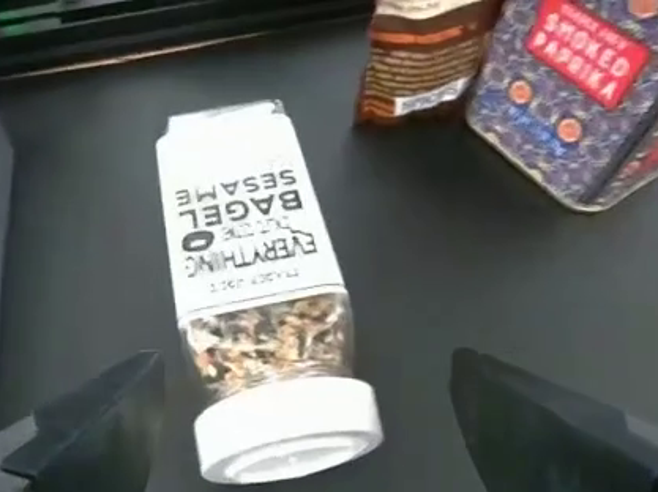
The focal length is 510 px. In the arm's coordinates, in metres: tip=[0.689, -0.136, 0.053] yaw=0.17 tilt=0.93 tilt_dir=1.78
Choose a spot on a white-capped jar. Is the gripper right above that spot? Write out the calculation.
White-capped jar: pixel (287, 423)
Where the gripper would land: (302, 383)
Gap right in the picture ~ -0.003 m
Gap up in the picture ~ -0.009 m
Picture right, in the arm's axes = (cos(yaw), sin(yaw)) = (cos(0.17), sin(0.17)) = (0.986, 0.169)
Picture up, in the arm's axes = (-sin(yaw), cos(yaw)) = (-0.169, 0.986)
Move = gap right * picture right + gap up * picture up = -0.003 * (0.986, 0.169) + (-0.009) * (-0.169, 0.986) = (-0.001, -0.009) m
Goal = tip + move = (0.689, -0.136) + (-0.001, -0.009) = (0.688, -0.145) m
Length of the move = sqrt((-0.001)**2 + (-0.009)**2) = 0.009 m
Lined up (within 0.02 m)? 0.009 < 0.02, so yes
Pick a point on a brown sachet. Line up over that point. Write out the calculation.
Brown sachet: pixel (428, 32)
Where the gripper would land: (302, 383)
Gap right in the picture ~ 0.048 m
Gap up in the picture ~ 0.121 m
Picture right, in the arm's axes = (cos(yaw), sin(yaw)) = (cos(0.17), sin(0.17)) = (0.986, 0.169)
Picture up, in the arm's axes = (-sin(yaw), cos(yaw)) = (-0.169, 0.986)
Move = gap right * picture right + gap up * picture up = 0.048 * (0.986, 0.169) + 0.121 * (-0.169, 0.986) = (0.027, 0.127) m
Goal = tip + move = (0.689, -0.136) + (0.027, 0.127) = (0.716, -0.009) m
Length of the move = sqrt(0.027**2 + 0.127**2) = 0.130 m
Lined up to begin with (within 0.02 m)? 0.130 >= 0.02, so no
